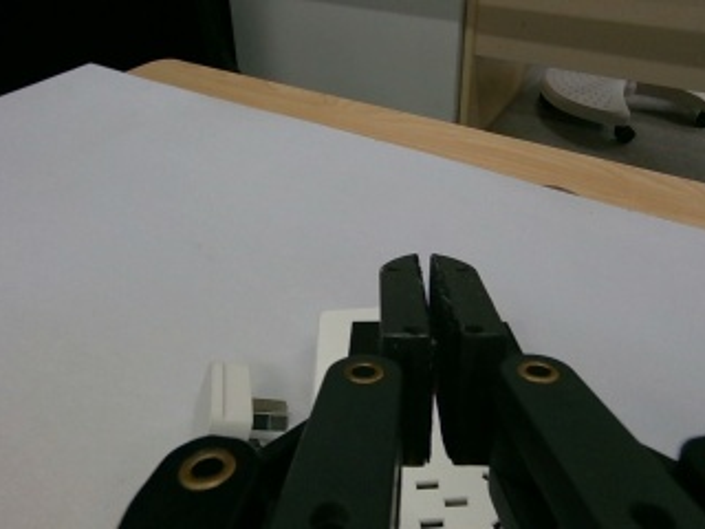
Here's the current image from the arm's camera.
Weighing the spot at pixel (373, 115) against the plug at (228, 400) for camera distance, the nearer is the plug at (228, 400).
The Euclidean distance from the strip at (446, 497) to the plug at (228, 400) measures 3 inches.
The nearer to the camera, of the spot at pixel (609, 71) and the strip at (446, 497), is the strip at (446, 497).
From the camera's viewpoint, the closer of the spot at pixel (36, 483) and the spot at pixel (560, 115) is the spot at pixel (36, 483).
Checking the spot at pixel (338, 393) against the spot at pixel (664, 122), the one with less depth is the spot at pixel (338, 393).
